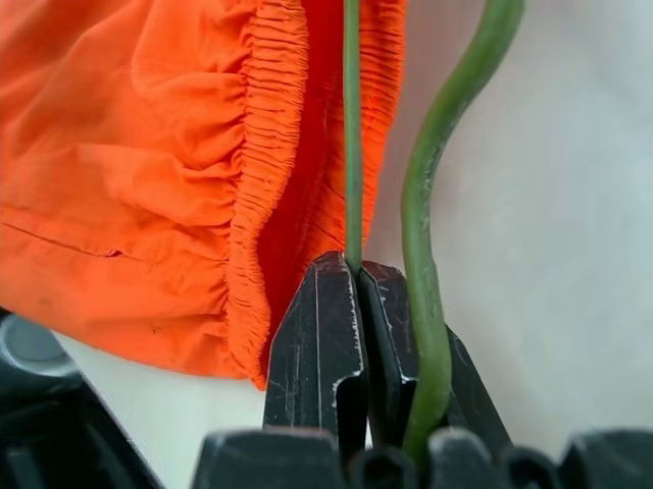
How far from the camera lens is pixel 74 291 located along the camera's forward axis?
16.1 centimetres

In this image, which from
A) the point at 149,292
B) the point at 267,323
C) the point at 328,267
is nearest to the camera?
the point at 328,267

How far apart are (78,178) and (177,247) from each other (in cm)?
6.1

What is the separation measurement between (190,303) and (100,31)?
0.406 ft

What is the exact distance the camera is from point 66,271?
0.544 ft

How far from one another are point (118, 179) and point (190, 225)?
0.03 meters

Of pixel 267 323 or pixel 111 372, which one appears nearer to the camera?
pixel 267 323

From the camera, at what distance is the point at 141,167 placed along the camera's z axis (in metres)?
0.14

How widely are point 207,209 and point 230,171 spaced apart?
0.055ft

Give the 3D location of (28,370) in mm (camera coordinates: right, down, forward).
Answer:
(-271, 117, 366)

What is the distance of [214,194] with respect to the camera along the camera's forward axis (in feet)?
0.45

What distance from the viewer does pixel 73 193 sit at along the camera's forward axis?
0.17 m

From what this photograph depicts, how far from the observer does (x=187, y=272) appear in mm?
148

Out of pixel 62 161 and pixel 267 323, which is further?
pixel 62 161

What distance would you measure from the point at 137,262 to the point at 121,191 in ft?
0.09

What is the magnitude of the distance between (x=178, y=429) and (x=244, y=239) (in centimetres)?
11.0

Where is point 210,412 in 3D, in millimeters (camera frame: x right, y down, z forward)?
(-47, 72, 170)

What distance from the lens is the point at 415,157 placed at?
0.06m

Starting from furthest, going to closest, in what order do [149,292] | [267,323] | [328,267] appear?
1. [149,292]
2. [267,323]
3. [328,267]

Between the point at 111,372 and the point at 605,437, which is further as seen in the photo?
the point at 111,372

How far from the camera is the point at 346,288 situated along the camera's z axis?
0.232ft

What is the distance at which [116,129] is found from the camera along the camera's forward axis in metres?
0.16

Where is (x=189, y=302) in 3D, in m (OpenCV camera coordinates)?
(-0.048, 0.021, 0.146)
